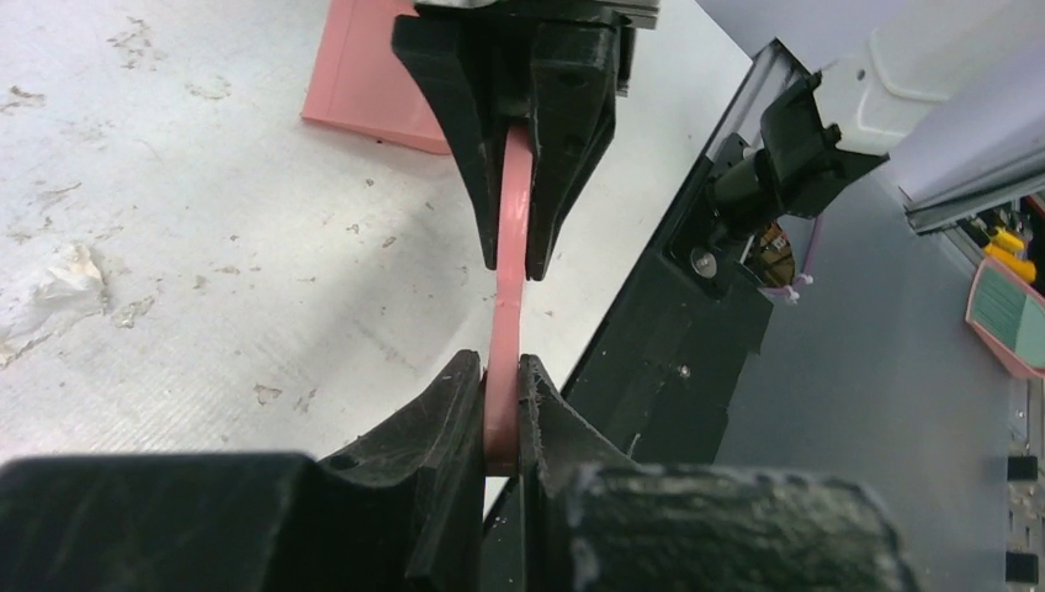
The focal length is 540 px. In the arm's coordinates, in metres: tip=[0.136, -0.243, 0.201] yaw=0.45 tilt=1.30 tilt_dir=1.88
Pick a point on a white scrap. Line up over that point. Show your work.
White scrap: at (56, 284)
Where the gripper would land: (501, 363)
Error right in the image ≈ -0.156 m
Error up in the image ≈ 0.060 m
Image right, in the arm's axes = (cos(yaw), sin(yaw)) = (cos(0.45), sin(0.45)) = (0.900, 0.435)
Image up, in the arm's axes = (-sin(yaw), cos(yaw)) = (-0.435, 0.900)
Move = error right × image right + error up × image up = -0.156 × (0.900, 0.435) + 0.060 × (-0.435, 0.900) = (-0.166, -0.014) m
Goal = tip + move = (0.136, -0.243) + (-0.166, -0.014) = (-0.030, -0.257) m
Distance to move = √((-0.166)² + (-0.014)²) = 0.167 m
Lined up to begin with (within 0.02 m)? 0.167 ≥ 0.02, so no
